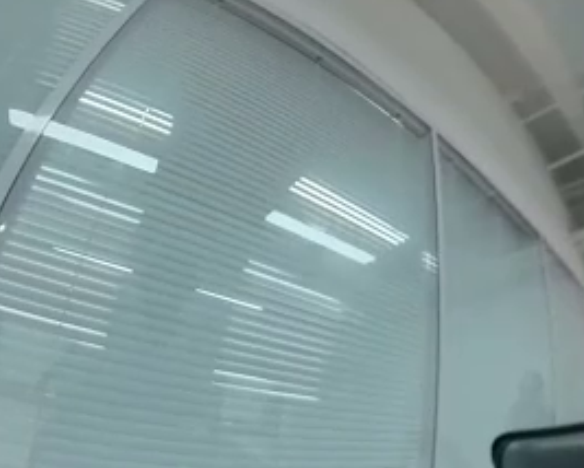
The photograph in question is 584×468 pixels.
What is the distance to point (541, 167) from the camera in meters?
2.243

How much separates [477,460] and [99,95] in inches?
59.34

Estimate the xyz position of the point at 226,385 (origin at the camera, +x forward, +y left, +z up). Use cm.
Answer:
(58.3, 13.1, -28.8)

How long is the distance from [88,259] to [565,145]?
327.6 centimetres

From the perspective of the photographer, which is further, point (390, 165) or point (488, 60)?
point (488, 60)

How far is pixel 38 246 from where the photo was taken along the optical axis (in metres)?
0.510

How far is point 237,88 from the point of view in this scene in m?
0.898

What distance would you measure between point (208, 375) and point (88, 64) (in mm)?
731

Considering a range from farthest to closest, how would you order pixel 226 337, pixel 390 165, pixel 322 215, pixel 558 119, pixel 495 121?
pixel 558 119 → pixel 495 121 → pixel 390 165 → pixel 322 215 → pixel 226 337

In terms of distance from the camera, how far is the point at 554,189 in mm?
2315

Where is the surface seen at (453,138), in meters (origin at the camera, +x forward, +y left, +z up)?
(1.452, -0.733, 0.465)

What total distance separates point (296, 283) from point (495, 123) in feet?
6.250

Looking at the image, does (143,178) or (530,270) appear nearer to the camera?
(143,178)

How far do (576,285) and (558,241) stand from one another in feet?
1.475

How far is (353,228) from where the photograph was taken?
0.920 m

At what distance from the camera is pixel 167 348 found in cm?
55.9

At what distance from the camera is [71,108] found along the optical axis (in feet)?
2.074

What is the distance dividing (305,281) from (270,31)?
867 millimetres

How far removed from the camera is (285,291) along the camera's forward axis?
73.4cm

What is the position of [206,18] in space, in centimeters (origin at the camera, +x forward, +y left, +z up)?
(94.8, 25.6, 65.8)

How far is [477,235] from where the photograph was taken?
4.265ft

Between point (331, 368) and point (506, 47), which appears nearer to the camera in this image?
point (331, 368)

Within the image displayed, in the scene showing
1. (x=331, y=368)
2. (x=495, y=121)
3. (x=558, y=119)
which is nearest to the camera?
(x=331, y=368)
